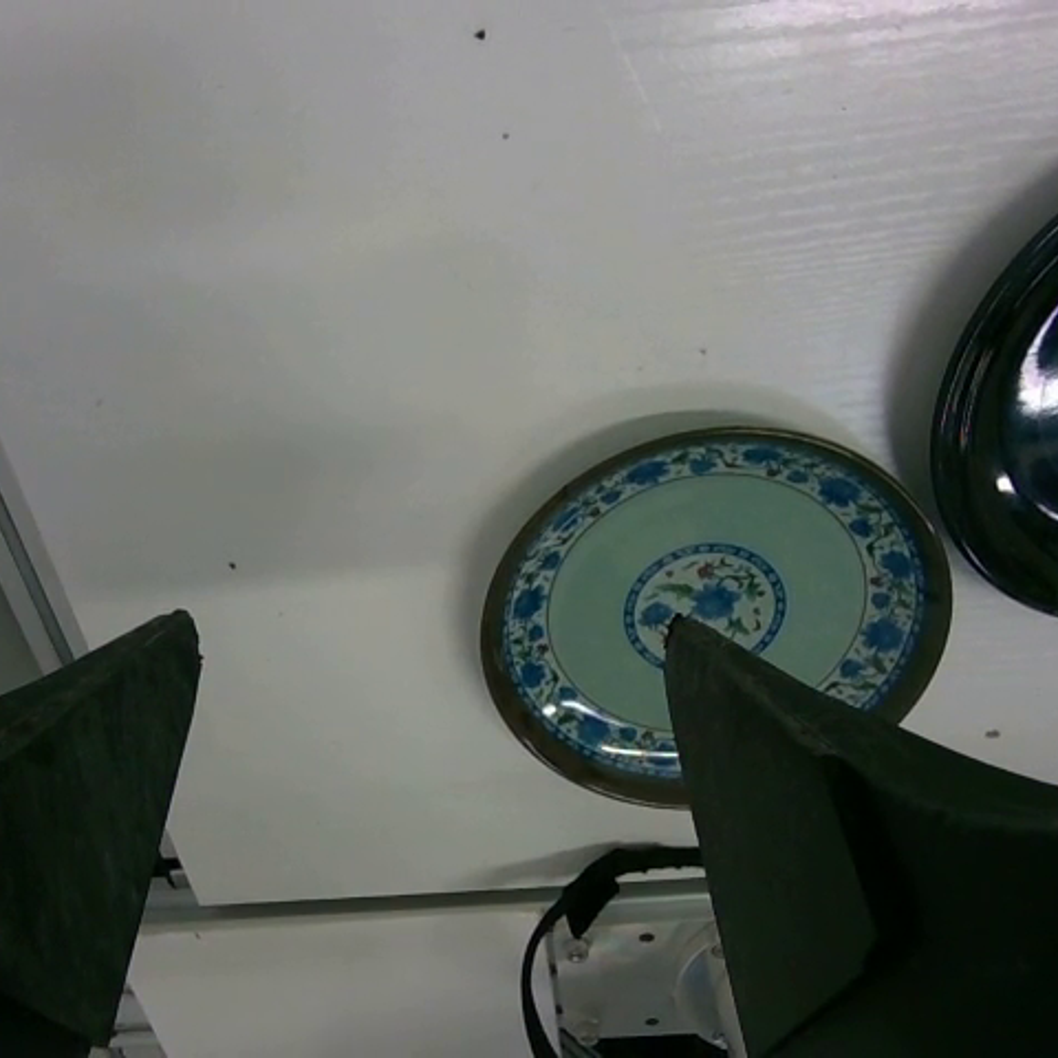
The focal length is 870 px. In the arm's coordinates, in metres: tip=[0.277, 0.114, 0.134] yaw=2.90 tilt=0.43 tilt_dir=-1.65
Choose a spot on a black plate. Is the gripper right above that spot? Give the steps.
Black plate: at (1050, 408)
Going straight down, the gripper lands at: (475, 411)
Gap right in the picture ≈ 0.168 m
Gap up in the picture ≈ 0.003 m
Picture right, in the arm's axes = (cos(yaw), sin(yaw)) = (cos(2.90), sin(2.90)) = (-0.971, 0.239)
Picture up, in the arm's axes = (-sin(yaw), cos(yaw)) = (-0.239, -0.971)
Move = gap right * picture right + gap up * picture up = 0.168 * (-0.971, 0.239) + 0.003 * (-0.239, -0.971) = (-0.164, 0.037) m
Goal = tip + move = (0.277, 0.114) + (-0.164, 0.037) = (0.113, 0.151) m
Distance to move = sqrt((-0.164)^2 + 0.037^2) = 0.168 m
Lined up (within 0.02 m)? 0.168 >= 0.02, so no
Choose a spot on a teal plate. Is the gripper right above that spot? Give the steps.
Teal plate: at (761, 534)
Going straight down, the gripper lands at: (475, 411)
Gap right in the picture ≈ 0.091 m
Gap up in the picture ≈ -0.040 m
Picture right, in the arm's axes = (cos(yaw), sin(yaw)) = (cos(2.90), sin(2.90)) = (-0.971, 0.239)
Picture up, in the arm's axes = (-sin(yaw), cos(yaw)) = (-0.239, -0.971)
Move = gap right * picture right + gap up * picture up = 0.091 * (-0.971, 0.239) + (-0.040) * (-0.239, -0.971) = (-0.079, 0.061) m
Goal = tip + move = (0.277, 0.114) + (-0.079, 0.061) = (0.198, 0.175) m
Distance to move = sqrt((-0.079)^2 + 0.061^2) = 0.100 m
Lined up (within 0.02 m)? 0.100 >= 0.02, so no
